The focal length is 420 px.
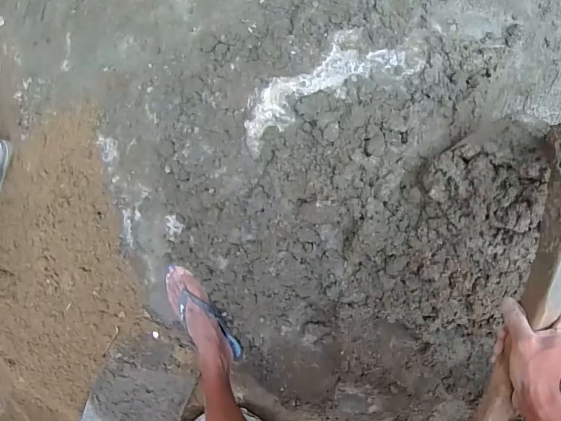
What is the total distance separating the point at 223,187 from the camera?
725mm

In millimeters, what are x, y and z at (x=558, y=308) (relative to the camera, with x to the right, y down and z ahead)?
(298, 107, 376)

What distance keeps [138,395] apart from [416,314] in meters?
0.671

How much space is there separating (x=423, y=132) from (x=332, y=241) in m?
0.237

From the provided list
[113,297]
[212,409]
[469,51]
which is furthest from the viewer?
[113,297]

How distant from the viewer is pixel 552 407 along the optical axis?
12.89 inches

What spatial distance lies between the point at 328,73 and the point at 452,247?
0.343 meters

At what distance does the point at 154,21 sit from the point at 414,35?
1.578ft

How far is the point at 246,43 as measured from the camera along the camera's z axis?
2.265 feet

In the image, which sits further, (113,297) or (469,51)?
(113,297)

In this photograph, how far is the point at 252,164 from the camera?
0.718 metres

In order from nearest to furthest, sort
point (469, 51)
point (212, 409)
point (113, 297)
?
point (469, 51) → point (212, 409) → point (113, 297)

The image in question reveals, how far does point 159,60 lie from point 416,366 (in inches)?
32.11

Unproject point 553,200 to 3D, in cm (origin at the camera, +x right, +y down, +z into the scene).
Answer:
(30.3, -1.6, 40.1)

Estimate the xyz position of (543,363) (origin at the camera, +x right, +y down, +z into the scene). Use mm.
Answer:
(269, 163, 357)

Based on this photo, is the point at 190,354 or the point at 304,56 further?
the point at 190,354

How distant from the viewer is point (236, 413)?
0.727 meters

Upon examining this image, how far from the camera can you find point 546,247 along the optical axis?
39.2cm

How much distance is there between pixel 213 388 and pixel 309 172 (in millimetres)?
443

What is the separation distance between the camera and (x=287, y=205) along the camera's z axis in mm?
707

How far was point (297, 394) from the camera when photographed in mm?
911

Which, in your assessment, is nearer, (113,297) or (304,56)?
(304,56)

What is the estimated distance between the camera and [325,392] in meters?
0.912
